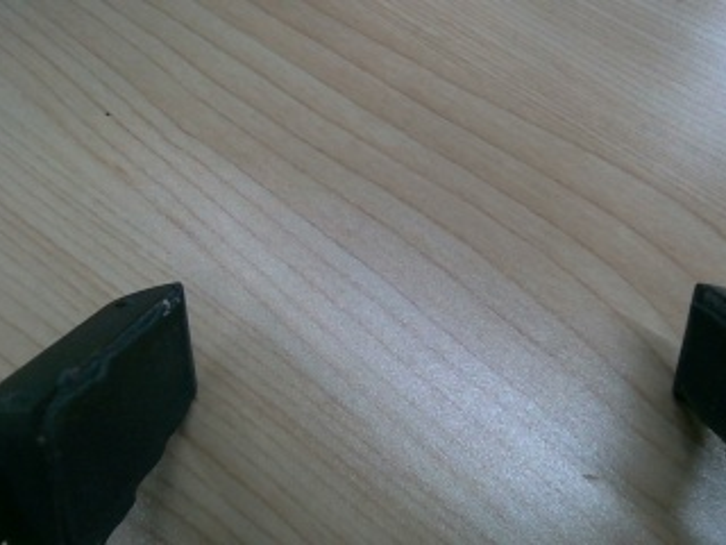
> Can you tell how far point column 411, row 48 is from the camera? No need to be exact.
14 centimeters.
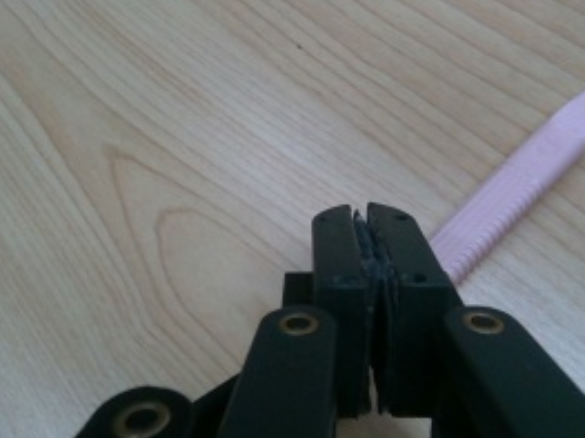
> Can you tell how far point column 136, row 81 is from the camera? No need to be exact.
16 centimeters.
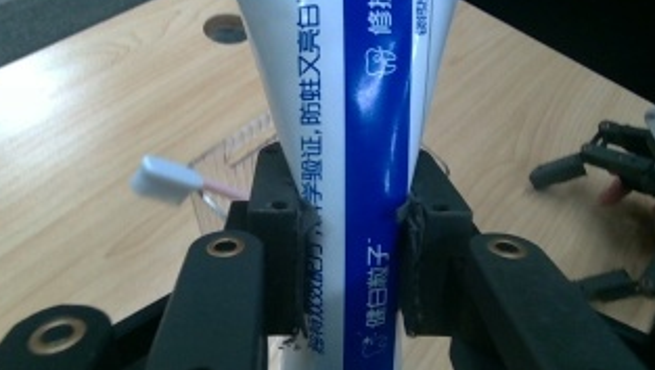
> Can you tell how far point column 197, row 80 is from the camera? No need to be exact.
40 centimeters.
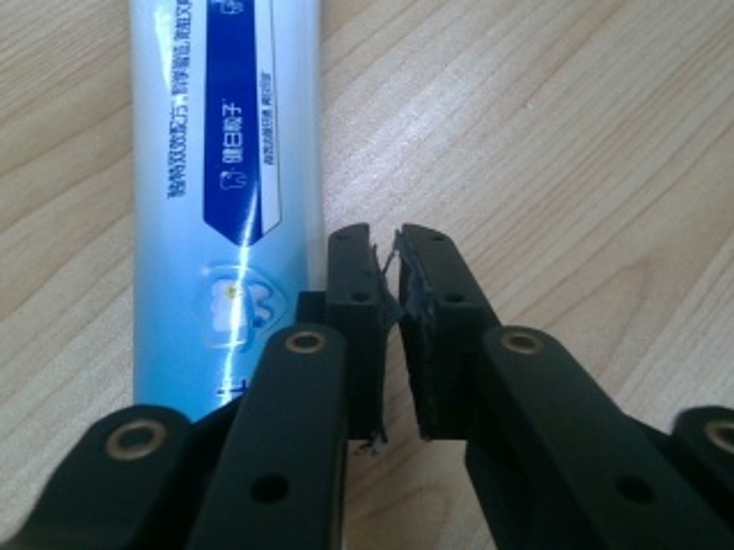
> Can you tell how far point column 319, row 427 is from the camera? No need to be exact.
6 centimeters.
